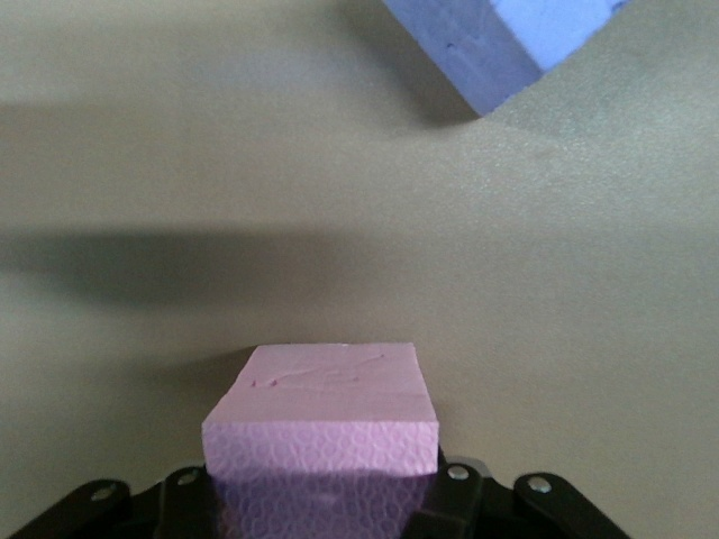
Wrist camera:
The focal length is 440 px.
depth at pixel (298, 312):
6.6 inches
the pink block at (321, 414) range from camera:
4.2 inches
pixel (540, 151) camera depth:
6.1 inches
